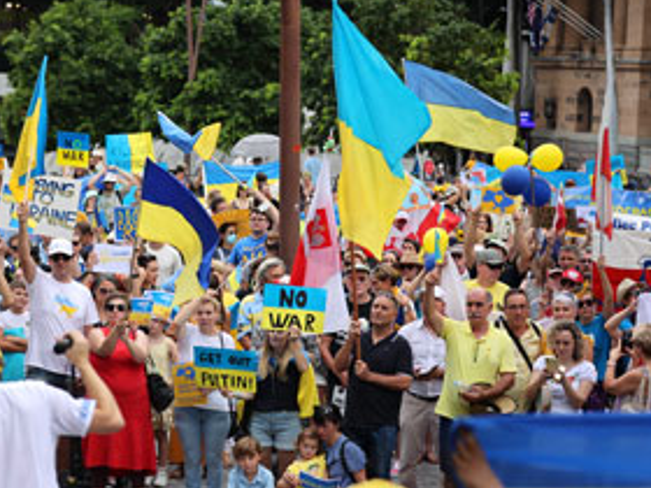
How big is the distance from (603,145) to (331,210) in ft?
11.8

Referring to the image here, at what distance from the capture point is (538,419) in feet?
16.0

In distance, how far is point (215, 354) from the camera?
1081cm

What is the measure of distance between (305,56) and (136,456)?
29499mm

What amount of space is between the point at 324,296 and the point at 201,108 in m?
27.9

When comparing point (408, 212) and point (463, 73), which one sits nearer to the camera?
point (408, 212)

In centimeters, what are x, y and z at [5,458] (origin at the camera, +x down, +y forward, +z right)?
(82, 693, -121)

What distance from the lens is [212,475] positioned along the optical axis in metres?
11.2

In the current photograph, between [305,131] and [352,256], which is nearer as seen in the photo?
[352,256]

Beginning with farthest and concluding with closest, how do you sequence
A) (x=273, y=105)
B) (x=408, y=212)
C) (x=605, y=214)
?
(x=273, y=105), (x=408, y=212), (x=605, y=214)

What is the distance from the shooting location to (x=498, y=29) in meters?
60.3

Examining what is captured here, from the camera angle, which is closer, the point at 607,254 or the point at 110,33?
the point at 607,254

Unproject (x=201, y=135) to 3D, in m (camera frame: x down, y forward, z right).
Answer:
(-1.36, 22.46, -1.55)

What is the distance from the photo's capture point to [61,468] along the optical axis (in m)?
11.4

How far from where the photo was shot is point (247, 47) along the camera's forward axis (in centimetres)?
3911

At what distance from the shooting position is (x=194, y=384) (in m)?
11.1

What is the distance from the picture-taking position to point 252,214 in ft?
56.1

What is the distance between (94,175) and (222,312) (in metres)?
12.6

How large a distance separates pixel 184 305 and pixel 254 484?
1.73 m

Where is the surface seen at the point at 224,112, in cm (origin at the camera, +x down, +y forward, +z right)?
(-279, 3794, -213)

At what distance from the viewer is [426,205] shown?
1797cm

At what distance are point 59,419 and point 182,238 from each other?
584cm

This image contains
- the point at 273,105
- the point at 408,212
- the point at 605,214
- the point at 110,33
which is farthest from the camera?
the point at 110,33
